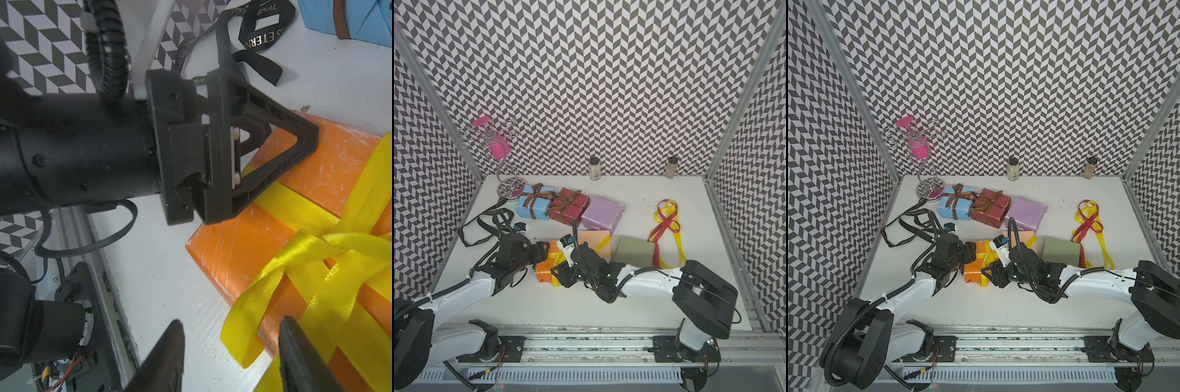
**Is the orange gift box at (329, 170) further left than the gripper is? Return a boolean.**
false

**Going by the picture from the wrist, should the gripper shift up or shift down to point at the yellow ribbon bow at (326, 244)?**
up

**how much do we shift the wrist sideways to center the fingers on the yellow ribbon bow at (326, 244)
Use meters.**
right by 0.053 m

**How far ahead along the tool axis is the orange gift box at (329, 170) from the TCP? Use meters.**
0.068 m

**How far does the TCP still need to travel forward to reach the level of the yellow ribbon bow at (326, 244)? Use meters.**
0.032 m

